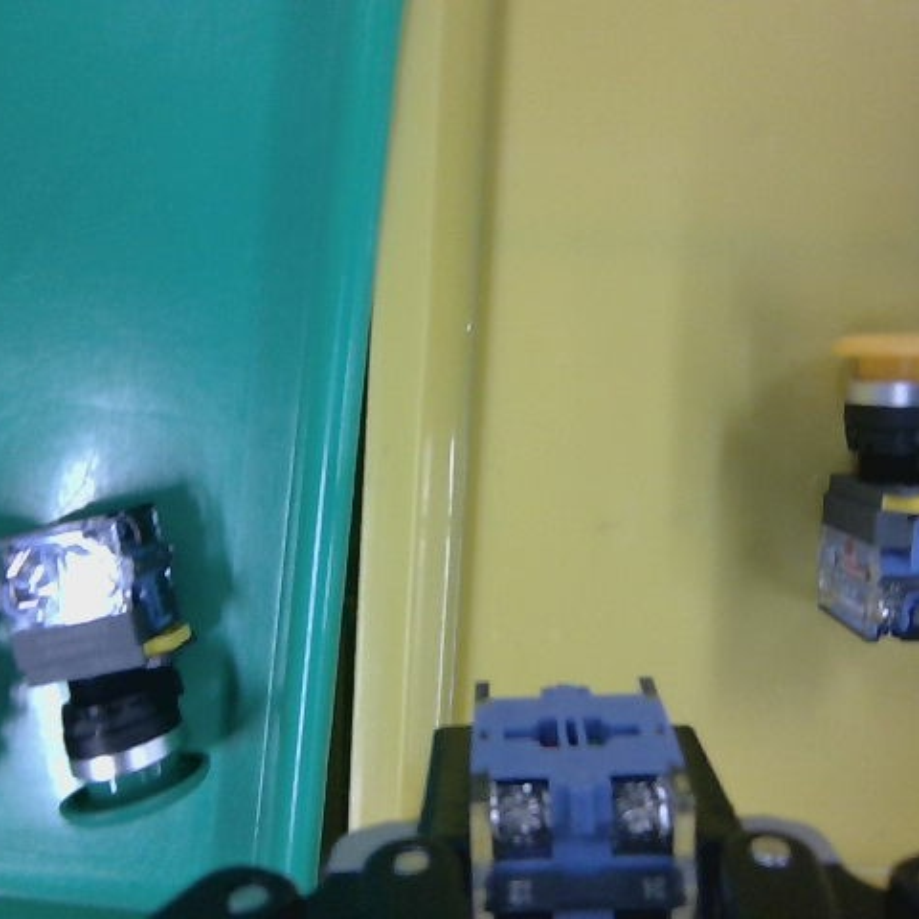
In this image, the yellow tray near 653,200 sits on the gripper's right.
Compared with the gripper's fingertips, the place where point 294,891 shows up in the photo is lower.
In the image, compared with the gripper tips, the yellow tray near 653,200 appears higher.
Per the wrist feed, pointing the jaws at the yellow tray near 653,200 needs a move up.
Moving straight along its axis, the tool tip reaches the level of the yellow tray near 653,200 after 99 millimetres.
